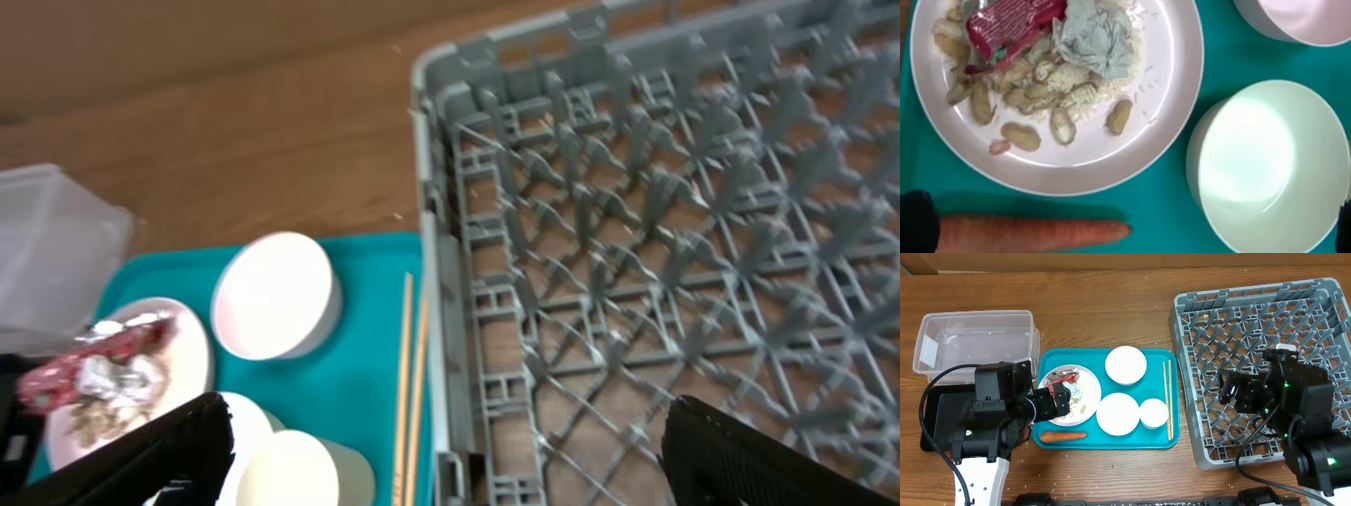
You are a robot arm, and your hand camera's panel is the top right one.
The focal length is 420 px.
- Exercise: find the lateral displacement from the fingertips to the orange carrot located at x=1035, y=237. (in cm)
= left: 6.1
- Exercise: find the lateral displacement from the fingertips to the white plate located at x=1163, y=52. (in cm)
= right: 1.9
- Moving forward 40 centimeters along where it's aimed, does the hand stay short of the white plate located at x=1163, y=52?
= no
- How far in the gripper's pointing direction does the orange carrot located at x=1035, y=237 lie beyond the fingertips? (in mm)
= 110
